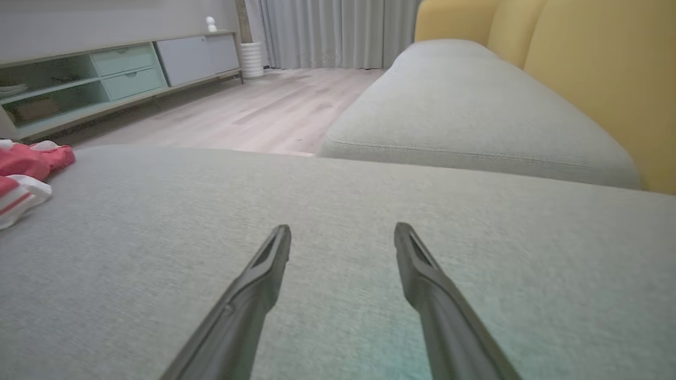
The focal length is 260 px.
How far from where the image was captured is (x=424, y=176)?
28.7 centimetres

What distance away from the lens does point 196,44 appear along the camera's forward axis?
2.10 meters

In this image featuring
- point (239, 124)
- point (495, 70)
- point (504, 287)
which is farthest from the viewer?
point (239, 124)

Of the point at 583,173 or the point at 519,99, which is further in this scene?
the point at 519,99

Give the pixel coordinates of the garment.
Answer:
(27, 168)

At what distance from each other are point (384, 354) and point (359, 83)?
2.75 meters

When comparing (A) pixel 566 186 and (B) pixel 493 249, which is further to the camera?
(A) pixel 566 186

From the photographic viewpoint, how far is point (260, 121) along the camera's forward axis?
5.499ft

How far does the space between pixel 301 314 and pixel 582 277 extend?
0.571 ft

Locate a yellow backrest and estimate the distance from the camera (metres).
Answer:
(607,79), 0.539 metres

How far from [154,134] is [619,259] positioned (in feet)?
6.52

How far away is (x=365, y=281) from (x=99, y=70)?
2.20 m

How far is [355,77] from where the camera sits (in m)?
2.77

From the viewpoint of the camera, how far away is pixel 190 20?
2.34m

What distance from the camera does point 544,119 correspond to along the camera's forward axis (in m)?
0.46

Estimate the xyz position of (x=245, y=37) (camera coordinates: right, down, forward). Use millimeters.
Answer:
(-1019, -1917, 2831)

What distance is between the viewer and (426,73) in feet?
2.66

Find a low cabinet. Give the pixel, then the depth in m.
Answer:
(121, 68), 1.631 m

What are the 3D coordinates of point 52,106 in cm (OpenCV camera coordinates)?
(-172.0, -63.0, 147.5)

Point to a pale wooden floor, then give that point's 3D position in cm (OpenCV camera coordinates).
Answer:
(253, 111), at (-61.2, -71.8, 186.9)

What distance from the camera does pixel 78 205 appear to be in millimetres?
255
